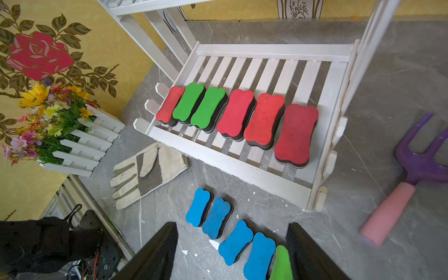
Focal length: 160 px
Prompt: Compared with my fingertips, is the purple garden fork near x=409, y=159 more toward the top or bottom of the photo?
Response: top

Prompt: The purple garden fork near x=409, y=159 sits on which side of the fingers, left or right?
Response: right

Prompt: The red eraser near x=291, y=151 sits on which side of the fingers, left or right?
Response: right

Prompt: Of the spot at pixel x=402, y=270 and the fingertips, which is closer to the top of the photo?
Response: the fingertips

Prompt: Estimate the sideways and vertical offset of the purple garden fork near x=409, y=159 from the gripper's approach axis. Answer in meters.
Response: right 0.288 meters, down 0.050 meters

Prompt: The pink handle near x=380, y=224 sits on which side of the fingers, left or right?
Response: right

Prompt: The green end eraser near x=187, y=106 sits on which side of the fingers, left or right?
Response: left

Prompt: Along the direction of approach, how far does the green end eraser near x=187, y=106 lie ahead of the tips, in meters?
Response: 0.202 meters

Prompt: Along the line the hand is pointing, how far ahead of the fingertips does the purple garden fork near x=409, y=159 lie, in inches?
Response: 6.0 inches

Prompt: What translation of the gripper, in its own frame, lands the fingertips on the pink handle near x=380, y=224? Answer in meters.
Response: right 0.220 meters, down 0.116 meters, forward 0.094 meters

